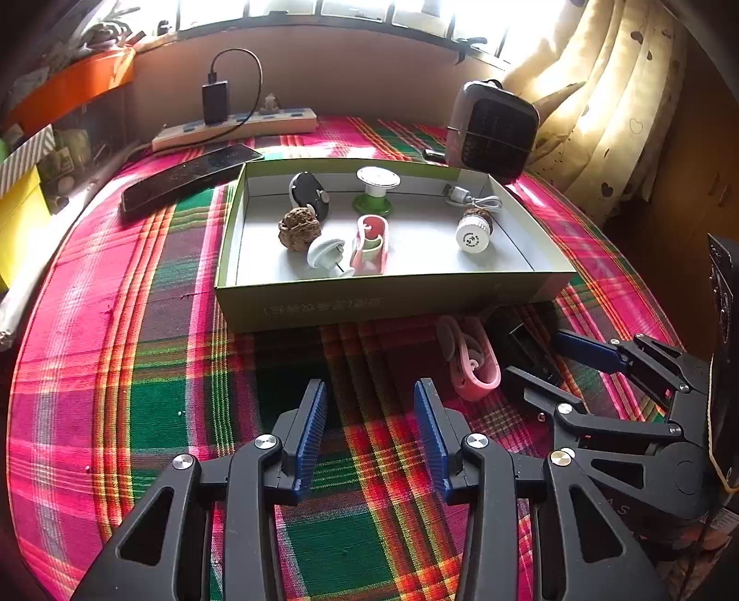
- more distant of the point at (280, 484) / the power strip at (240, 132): power strip at (240, 132)
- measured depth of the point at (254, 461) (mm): 67
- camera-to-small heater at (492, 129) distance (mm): 272
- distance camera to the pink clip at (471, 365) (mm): 138
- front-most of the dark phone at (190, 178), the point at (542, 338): point at (542, 338)
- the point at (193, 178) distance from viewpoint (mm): 220
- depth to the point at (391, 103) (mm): 476
